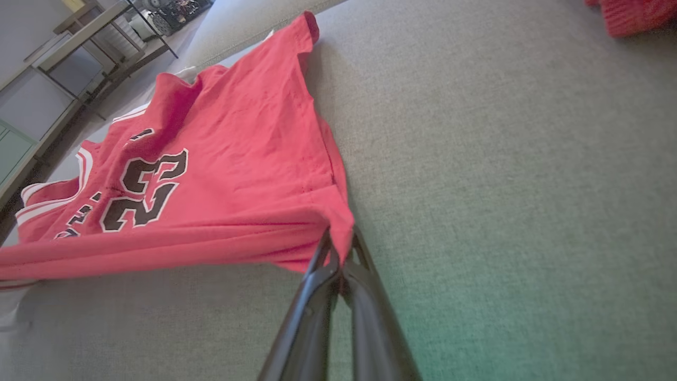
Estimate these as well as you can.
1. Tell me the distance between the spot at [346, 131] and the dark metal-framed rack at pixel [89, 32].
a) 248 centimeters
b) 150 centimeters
a) 248 centimeters
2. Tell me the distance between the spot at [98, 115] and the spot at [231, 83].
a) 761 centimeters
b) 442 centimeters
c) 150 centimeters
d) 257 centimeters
d) 257 centimeters
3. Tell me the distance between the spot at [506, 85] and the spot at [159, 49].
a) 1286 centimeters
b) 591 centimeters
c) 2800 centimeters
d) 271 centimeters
d) 271 centimeters
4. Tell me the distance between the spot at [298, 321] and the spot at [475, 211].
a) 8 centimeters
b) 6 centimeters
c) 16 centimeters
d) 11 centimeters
d) 11 centimeters
